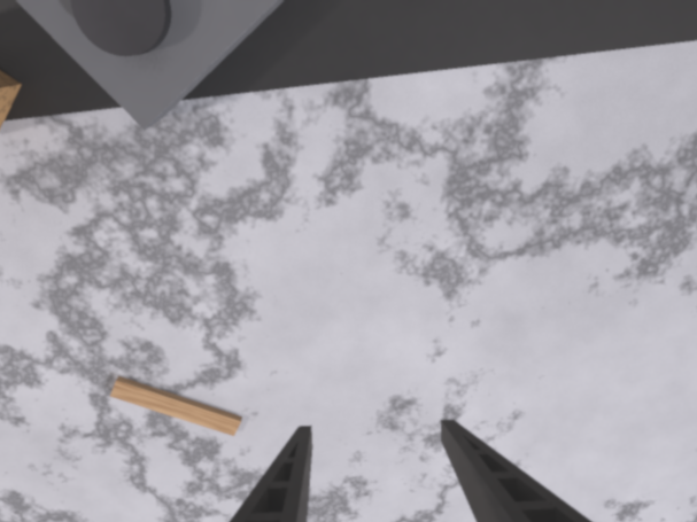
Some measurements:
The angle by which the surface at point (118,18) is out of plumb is 90 deg.
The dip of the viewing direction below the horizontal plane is 66 deg.
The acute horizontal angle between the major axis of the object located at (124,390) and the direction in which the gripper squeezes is 28 deg.
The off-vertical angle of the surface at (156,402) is 90 deg.
